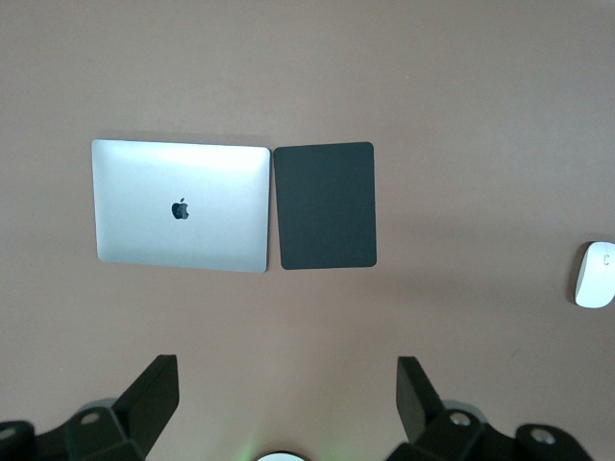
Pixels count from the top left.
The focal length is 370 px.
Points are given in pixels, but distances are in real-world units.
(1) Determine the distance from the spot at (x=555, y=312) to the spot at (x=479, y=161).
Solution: approx. 29.6 centimetres
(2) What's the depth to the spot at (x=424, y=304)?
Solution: approx. 64.7 centimetres
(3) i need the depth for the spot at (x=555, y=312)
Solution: approx. 63.7 centimetres
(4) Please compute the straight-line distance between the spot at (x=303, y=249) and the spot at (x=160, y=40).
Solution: approx. 41.0 centimetres
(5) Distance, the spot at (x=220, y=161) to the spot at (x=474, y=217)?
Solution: approx. 43.0 centimetres
